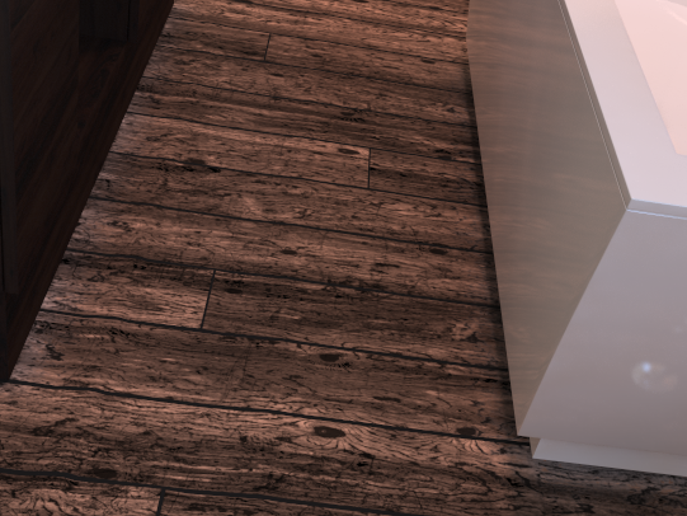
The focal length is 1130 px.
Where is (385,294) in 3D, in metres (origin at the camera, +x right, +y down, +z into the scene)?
(0.09, 0.07, 2.28)

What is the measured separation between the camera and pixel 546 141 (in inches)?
72.7

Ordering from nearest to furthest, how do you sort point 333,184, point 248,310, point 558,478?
point 558,478 → point 248,310 → point 333,184

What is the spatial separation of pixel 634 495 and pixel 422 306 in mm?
587

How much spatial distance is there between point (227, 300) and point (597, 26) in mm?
861

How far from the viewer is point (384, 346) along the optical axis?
2.14 metres

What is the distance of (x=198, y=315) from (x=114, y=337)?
0.55 feet

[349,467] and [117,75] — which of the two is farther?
[117,75]

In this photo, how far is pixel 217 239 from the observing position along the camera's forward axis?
7.74 ft

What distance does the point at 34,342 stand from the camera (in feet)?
6.56

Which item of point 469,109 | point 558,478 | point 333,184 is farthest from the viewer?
point 469,109

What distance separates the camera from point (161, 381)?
1.96 metres

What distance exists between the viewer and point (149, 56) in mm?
3023

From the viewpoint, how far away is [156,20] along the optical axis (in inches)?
121

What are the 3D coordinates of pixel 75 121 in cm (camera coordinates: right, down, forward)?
(-47, -24, 202)

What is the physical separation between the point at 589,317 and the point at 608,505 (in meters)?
0.50

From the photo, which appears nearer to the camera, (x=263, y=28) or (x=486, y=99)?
(x=486, y=99)

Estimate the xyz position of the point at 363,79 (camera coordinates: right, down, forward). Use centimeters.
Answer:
(6, -49, 315)

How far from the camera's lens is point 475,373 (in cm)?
211

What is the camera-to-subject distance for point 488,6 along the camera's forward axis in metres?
2.78

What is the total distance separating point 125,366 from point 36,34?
2.02 feet

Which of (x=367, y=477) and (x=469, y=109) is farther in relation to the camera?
(x=469, y=109)

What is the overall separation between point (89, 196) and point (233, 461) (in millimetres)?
837
